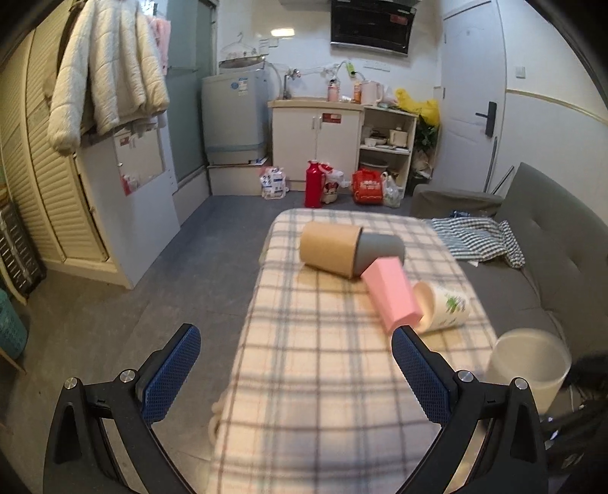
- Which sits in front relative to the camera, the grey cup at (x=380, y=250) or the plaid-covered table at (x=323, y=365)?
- The plaid-covered table.
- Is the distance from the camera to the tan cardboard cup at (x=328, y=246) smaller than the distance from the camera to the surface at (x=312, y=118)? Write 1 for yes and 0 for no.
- 1
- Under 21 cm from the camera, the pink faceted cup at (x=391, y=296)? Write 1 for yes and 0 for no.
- 0
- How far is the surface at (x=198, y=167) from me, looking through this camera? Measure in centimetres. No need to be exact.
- 171 cm.
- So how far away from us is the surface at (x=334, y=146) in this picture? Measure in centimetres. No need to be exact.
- 170 cm.
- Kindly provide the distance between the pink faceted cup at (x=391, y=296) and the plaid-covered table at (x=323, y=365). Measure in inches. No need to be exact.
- 5 in.
